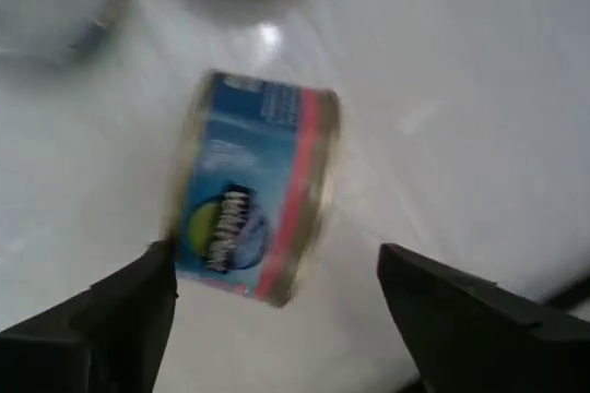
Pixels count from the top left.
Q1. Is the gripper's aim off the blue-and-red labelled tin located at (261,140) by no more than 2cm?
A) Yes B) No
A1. B) No

